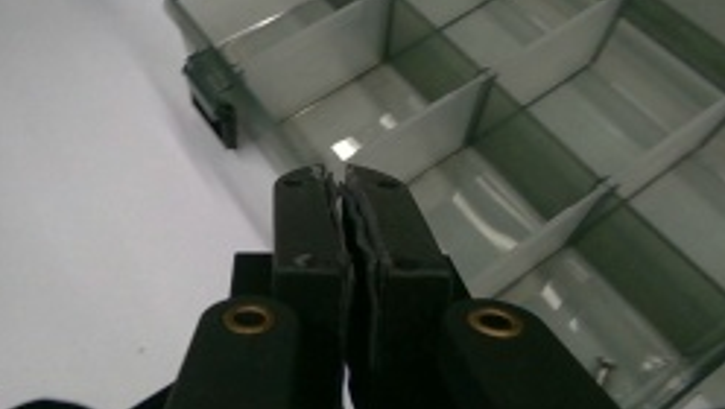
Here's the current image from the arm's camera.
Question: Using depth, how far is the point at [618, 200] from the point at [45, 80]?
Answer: 0.216 metres

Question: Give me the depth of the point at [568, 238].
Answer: 0.212 metres

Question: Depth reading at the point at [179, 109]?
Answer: 0.242 metres

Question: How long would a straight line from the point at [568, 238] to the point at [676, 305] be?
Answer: 0.035 metres

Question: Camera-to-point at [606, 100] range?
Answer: 0.248 metres

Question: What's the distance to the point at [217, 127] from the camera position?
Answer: 0.226 metres

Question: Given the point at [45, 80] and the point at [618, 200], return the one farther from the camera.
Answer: the point at [45, 80]

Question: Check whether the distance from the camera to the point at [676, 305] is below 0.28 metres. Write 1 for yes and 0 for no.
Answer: 1

